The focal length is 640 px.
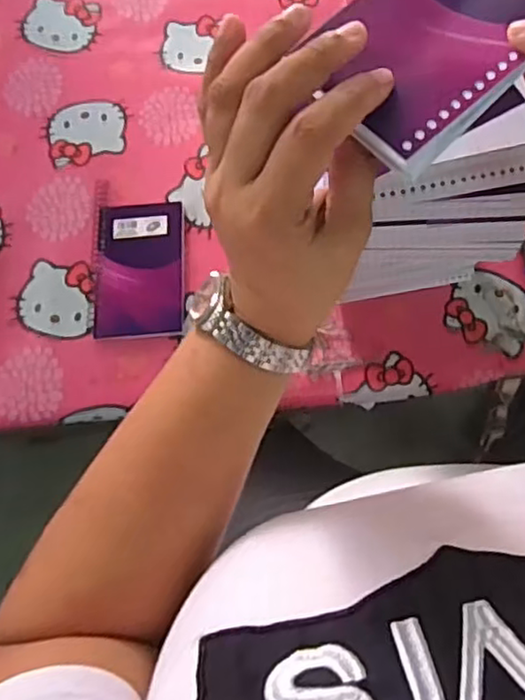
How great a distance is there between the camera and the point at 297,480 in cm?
67.1

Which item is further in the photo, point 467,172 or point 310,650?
point 467,172

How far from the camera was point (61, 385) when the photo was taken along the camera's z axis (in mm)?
623

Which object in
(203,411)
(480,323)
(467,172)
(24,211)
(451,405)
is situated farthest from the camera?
(451,405)

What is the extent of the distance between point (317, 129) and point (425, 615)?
0.611 ft

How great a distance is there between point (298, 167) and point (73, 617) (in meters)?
0.237

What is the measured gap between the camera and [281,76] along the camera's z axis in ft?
0.771

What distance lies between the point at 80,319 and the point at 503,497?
447mm

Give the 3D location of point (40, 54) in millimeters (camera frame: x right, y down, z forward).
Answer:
(-234, -319, 697)

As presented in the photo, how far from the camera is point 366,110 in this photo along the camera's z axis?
0.235 m

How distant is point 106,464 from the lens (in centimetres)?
34.7

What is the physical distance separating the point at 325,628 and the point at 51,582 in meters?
0.150

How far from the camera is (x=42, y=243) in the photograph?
0.654 metres

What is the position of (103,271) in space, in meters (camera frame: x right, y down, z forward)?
(-0.144, -0.078, 0.632)

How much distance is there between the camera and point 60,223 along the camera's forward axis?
655 mm

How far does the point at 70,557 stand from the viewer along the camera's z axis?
341mm

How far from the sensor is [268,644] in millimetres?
258

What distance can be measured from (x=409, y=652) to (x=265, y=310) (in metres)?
0.146

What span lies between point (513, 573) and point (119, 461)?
189mm

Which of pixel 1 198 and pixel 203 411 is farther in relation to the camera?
pixel 1 198

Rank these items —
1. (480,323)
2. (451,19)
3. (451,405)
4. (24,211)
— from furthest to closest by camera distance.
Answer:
(451,405)
(24,211)
(480,323)
(451,19)

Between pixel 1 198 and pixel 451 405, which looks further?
pixel 451 405

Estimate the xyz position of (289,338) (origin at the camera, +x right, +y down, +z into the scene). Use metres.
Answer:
(0.014, -0.007, 0.309)
